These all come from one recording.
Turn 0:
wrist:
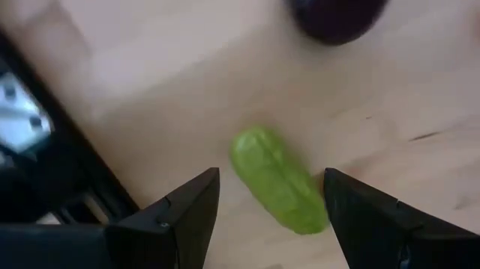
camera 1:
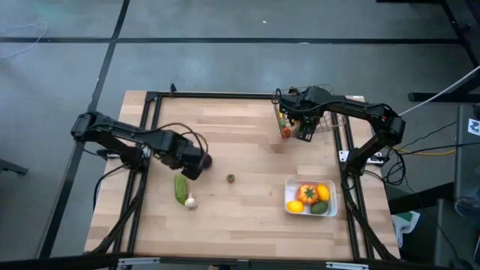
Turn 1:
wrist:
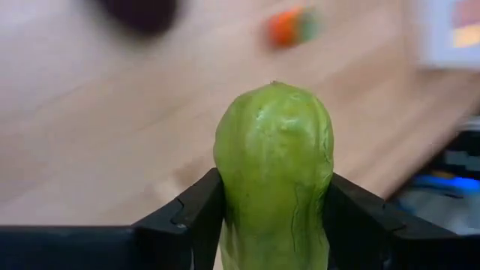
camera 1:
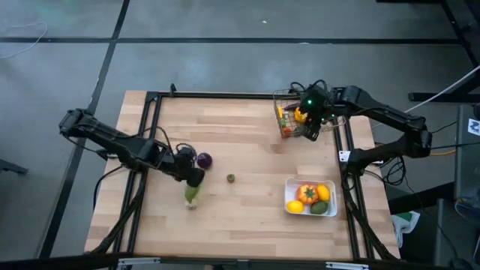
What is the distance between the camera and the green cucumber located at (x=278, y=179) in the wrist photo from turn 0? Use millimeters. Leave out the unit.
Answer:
196
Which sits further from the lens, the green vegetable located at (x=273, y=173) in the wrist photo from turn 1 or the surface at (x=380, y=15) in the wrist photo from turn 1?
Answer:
surface at (x=380, y=15) in the wrist photo from turn 1
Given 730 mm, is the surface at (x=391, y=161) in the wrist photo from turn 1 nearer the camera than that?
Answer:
yes
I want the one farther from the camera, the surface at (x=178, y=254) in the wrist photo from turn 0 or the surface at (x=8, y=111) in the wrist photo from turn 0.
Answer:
surface at (x=8, y=111) in the wrist photo from turn 0
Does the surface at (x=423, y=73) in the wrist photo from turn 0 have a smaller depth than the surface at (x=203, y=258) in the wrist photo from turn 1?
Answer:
no
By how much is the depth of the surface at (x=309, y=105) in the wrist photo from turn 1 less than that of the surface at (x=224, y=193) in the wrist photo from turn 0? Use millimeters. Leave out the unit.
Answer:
168
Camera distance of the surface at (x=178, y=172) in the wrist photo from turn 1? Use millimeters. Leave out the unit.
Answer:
220
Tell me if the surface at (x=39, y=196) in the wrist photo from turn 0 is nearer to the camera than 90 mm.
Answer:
no
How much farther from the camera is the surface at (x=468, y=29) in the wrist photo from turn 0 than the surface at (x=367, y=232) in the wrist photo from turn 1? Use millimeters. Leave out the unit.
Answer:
122
